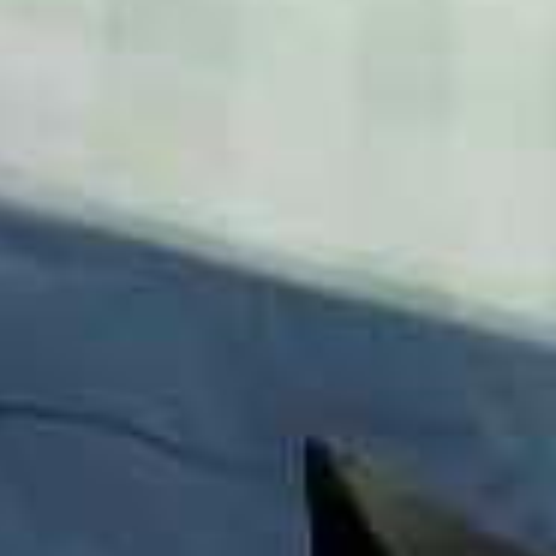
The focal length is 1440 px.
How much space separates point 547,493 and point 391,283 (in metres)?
0.080

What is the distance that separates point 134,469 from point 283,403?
4.7cm

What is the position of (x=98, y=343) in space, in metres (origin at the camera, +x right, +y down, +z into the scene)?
(-0.040, 0.015, 0.323)

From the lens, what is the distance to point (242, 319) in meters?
0.350

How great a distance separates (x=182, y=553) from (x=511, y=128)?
0.165m

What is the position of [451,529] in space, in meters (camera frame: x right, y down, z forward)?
(0.012, 0.018, 0.104)

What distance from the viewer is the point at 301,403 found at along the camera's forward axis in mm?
359

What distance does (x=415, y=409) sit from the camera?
0.383m

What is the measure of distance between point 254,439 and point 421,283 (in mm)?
71

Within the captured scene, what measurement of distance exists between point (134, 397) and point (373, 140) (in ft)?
0.340

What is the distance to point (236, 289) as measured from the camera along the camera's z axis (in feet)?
1.150

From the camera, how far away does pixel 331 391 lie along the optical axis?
366mm

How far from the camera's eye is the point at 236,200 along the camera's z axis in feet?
1.159

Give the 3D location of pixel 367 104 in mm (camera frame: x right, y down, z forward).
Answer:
(24, -46, 385)

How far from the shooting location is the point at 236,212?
1.158 feet

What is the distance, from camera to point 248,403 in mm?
348

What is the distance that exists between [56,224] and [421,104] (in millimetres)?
124

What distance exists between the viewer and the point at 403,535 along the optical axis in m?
0.102
